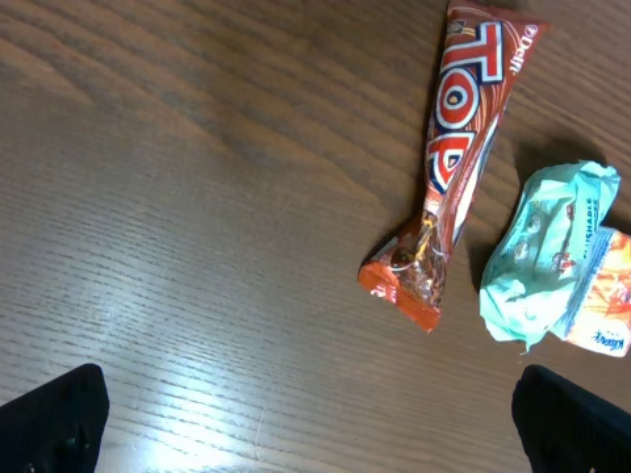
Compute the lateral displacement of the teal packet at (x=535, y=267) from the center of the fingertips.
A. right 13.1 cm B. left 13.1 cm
A. right 13.1 cm
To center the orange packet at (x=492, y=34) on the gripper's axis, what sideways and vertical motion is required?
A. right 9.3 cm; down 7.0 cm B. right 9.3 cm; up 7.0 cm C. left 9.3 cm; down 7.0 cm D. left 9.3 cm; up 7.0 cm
B. right 9.3 cm; up 7.0 cm
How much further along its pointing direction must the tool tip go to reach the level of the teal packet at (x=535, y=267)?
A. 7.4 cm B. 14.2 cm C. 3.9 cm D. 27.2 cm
B. 14.2 cm
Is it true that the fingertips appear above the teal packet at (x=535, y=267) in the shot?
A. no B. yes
A. no
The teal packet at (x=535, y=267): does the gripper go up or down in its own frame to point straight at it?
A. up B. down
B. down
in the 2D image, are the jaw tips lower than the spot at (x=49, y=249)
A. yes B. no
A. yes
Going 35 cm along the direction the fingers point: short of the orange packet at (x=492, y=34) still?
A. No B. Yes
A. No
